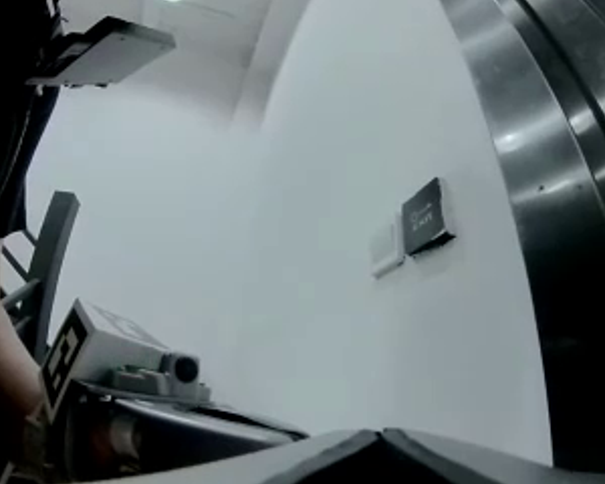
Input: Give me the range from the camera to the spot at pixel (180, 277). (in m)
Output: Roughly 2.498 m.
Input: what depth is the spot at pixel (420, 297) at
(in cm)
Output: 38.3 cm, roughly.
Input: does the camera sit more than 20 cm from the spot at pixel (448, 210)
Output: Yep
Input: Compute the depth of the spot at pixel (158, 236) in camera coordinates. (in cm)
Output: 257.9 cm.
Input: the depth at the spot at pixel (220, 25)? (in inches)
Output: 135.3 in.
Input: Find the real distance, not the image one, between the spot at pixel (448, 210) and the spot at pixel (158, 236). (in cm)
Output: About 262.6 cm.
